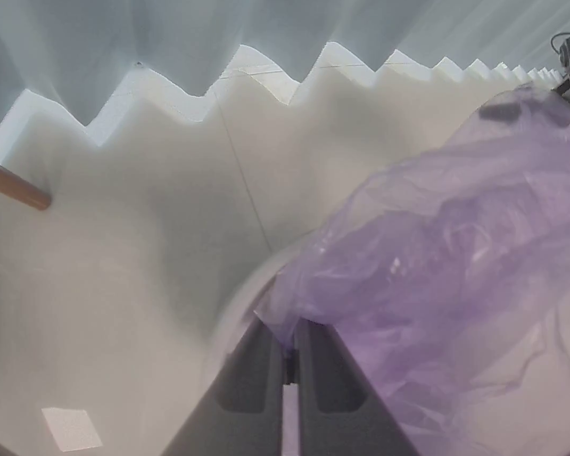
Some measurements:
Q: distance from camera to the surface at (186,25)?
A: 26.3 centimetres
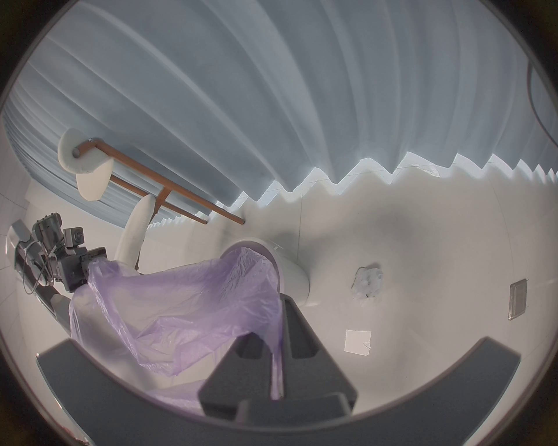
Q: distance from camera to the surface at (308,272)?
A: 50.2 centimetres
